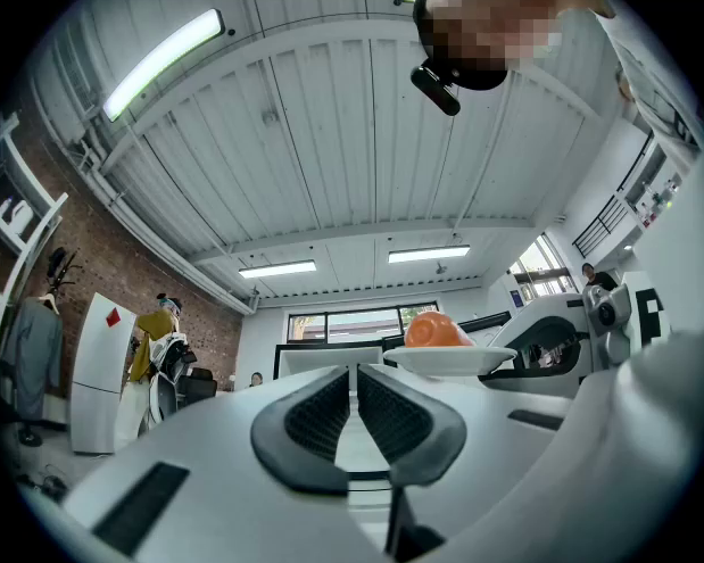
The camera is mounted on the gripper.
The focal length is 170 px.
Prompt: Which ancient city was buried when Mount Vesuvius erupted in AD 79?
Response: Pompeii was buried by that eruption.

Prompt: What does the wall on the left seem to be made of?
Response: Brownish brick

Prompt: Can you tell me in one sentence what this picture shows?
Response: A fisheye view past a black two-fingered gripper shows a rounded orange object on a white plate, in a bright room with robotic equipment and a few people around.

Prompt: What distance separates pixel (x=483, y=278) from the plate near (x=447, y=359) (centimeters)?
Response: Close to 472 cm.

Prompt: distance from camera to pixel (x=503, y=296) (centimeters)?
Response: I'd estimate 355 cm.

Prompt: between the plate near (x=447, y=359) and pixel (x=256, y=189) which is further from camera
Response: Pixel (x=256, y=189), by depth.

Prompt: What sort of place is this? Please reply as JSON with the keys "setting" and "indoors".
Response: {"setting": "workshop or lab-like room with a high ceiling", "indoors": true}

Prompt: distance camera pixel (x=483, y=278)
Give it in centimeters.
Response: 361 cm.

